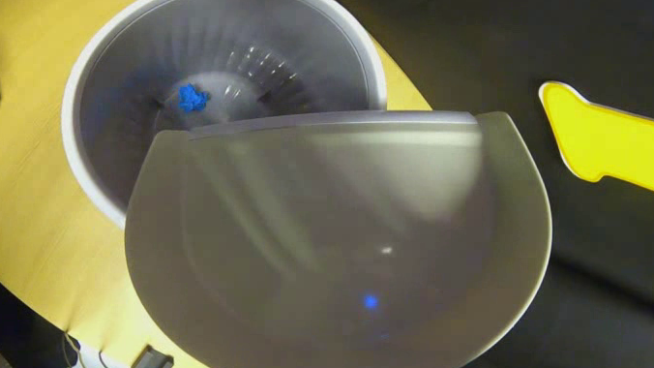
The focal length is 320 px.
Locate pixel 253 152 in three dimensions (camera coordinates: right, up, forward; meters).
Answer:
(-0.041, 0.021, 0.171)

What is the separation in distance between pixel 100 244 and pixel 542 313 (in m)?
0.756

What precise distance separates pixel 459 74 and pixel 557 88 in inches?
5.50

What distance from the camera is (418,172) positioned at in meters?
0.166

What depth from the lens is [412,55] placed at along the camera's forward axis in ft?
1.325

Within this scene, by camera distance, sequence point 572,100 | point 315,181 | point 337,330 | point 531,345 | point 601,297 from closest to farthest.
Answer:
point 337,330 → point 315,181 → point 572,100 → point 601,297 → point 531,345

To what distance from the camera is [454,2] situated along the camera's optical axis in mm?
248

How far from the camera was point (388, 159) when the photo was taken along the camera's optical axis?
167 mm

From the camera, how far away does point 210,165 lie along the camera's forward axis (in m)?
0.171

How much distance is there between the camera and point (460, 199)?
163 millimetres

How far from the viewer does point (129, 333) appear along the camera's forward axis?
14.21 inches

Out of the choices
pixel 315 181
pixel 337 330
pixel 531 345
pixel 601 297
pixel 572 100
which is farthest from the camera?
pixel 531 345

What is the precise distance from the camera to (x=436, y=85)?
0.420 m

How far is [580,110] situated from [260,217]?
1.041 ft

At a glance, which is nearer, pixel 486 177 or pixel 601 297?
pixel 486 177

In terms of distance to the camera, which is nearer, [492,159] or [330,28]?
[492,159]

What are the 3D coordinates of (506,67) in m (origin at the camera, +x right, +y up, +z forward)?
(0.188, 0.152, 0.273)

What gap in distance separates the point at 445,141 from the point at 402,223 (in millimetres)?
58

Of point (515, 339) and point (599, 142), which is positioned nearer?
point (599, 142)

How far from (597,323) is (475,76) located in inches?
20.45

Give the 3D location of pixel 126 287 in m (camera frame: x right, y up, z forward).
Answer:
(-0.300, -0.157, 0.361)

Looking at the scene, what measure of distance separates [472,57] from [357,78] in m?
0.164

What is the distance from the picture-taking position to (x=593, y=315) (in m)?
0.347
